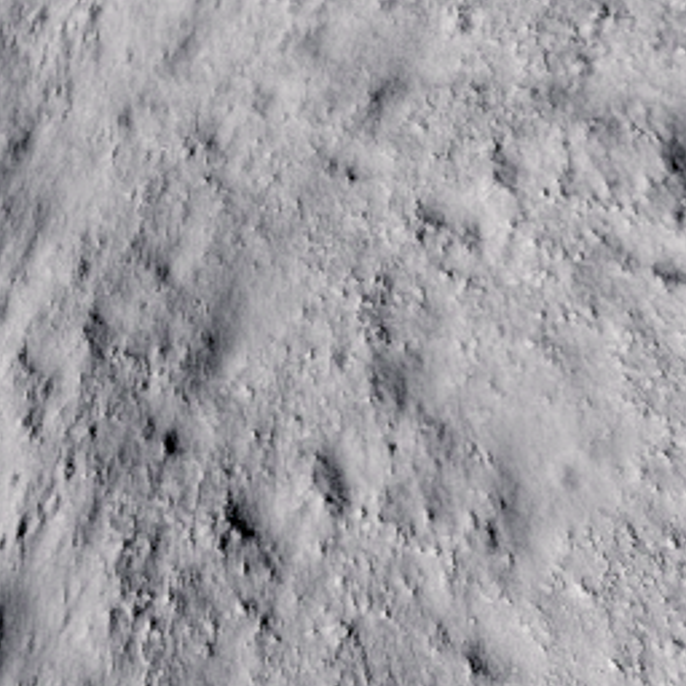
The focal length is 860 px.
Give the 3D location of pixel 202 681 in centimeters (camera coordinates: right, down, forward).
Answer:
(-141, 310, 911)

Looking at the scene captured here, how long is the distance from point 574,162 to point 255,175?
4374 millimetres

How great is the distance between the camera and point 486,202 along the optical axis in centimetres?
1042

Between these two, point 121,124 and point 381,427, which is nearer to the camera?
point 381,427

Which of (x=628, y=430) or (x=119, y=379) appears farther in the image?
(x=119, y=379)

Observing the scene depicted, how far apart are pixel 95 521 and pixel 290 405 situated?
103 inches

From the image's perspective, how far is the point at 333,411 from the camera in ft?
32.6

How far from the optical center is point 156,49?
14.0m

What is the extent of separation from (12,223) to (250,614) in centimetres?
748

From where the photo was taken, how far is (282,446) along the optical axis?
9963mm

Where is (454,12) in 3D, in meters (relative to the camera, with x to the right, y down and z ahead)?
(1.62, -4.83, 11.94)

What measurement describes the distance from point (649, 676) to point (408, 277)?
4.48m

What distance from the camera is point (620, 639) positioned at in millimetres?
8049

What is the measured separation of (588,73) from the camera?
418 inches

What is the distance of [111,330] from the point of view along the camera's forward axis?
11.6 metres

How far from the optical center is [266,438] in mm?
10081

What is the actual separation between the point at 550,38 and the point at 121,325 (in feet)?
22.6

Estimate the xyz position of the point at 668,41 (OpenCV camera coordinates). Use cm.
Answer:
(397, -373, 1035)

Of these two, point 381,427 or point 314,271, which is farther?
point 314,271

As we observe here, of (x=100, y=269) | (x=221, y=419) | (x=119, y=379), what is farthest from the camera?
(x=100, y=269)

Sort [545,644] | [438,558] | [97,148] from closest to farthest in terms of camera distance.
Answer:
1. [545,644]
2. [438,558]
3. [97,148]

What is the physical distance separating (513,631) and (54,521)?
531cm

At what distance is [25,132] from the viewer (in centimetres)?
1428
